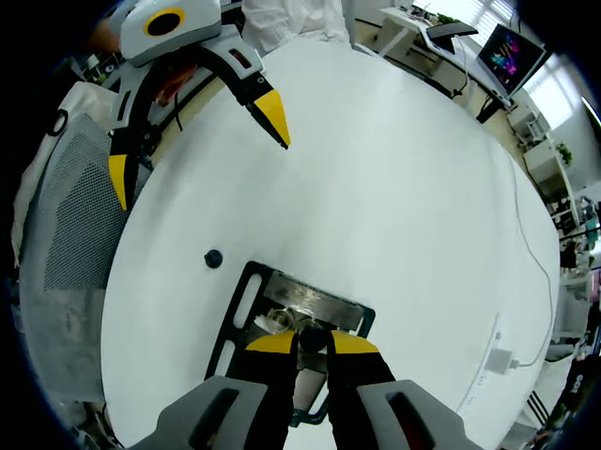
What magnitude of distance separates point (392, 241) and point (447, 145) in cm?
22.5

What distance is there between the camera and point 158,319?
0.161 metres

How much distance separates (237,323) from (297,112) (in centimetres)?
26.7

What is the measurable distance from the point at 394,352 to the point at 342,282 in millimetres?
106

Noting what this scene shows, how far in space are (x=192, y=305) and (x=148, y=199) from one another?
14.4 centimetres

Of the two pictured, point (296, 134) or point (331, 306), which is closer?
point (331, 306)

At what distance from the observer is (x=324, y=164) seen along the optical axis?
0.216 meters

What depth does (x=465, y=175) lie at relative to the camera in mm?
247

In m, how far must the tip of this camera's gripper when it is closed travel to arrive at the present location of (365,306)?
0.080

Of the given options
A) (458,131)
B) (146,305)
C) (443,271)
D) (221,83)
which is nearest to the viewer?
(146,305)

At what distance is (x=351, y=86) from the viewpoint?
0.257 meters

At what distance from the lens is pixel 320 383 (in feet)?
0.477

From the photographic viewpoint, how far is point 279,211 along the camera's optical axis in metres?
0.199

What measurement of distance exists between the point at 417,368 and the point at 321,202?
23.4 cm

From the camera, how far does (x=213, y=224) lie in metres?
0.189

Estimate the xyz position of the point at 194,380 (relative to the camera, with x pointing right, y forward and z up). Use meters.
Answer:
(-0.127, 0.151, -0.157)

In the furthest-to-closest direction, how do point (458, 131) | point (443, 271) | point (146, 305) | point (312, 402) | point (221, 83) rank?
point (221, 83) → point (458, 131) → point (443, 271) → point (146, 305) → point (312, 402)

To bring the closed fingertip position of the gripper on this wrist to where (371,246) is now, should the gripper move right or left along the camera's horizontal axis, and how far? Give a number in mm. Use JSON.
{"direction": "right", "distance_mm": 61}

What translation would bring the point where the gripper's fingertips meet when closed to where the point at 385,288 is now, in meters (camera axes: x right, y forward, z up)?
(0.076, 0.070, 0.009)

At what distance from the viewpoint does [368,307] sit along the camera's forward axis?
0.622 feet

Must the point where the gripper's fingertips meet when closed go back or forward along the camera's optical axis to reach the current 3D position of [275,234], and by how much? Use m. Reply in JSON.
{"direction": "forward", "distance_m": 0.069}

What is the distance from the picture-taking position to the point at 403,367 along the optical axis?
0.587 ft

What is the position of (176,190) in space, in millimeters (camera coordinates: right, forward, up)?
(-158, 191, 57)

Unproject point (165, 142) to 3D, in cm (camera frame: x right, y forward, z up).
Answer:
(-93.8, 93.2, 62.7)

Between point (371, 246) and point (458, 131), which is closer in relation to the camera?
point (371, 246)

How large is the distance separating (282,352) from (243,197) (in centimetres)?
16.3

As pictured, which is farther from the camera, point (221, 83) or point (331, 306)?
point (221, 83)
